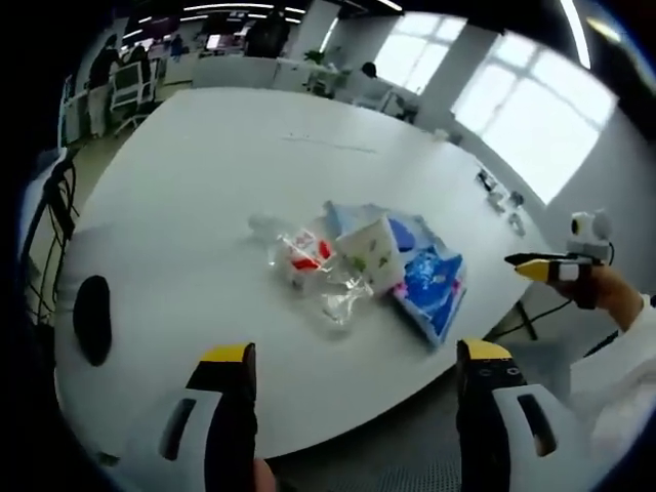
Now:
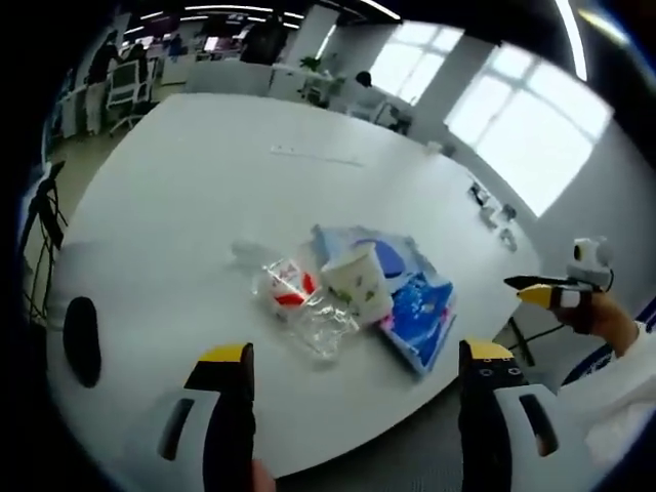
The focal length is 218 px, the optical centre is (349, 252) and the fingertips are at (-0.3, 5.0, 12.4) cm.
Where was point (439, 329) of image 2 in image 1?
[450, 300]
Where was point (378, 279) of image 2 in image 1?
[391, 245]
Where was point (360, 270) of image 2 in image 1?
[374, 234]
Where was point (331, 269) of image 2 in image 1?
[345, 236]
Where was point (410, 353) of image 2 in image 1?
[423, 319]
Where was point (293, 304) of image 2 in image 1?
[310, 268]
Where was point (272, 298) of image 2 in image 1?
[289, 264]
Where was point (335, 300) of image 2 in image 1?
[349, 268]
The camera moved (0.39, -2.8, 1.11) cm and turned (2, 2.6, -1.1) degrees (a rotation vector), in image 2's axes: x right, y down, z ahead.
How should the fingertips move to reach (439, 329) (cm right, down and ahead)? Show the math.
In image 1: (450, 300)
Lens distortion: too large to triangulate
Estimated depth: about 29.9 cm
Right of the camera: about 13.7 cm
Down from the camera: about 11.8 cm
From the fingertips = (right, down, depth) - fingertips = (13.7, 11.8, 29.9) - (-0.3, 5.0, 12.4) = (14.0, 6.8, 17.5) cm
Is that point where the fingertips would close? no
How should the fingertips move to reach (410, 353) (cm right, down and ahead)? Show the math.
In image 1: (423, 319)
Lens distortion: too large to triangulate
Estimated depth: about 24.2 cm
Right of the camera: about 7.5 cm
Down from the camera: about 12.5 cm
From the fingertips = (right, down, depth) - fingertips = (7.5, 12.5, 24.2) - (-0.3, 5.0, 12.4) = (7.8, 7.5, 11.8) cm
Is that point where the fingertips would close? no
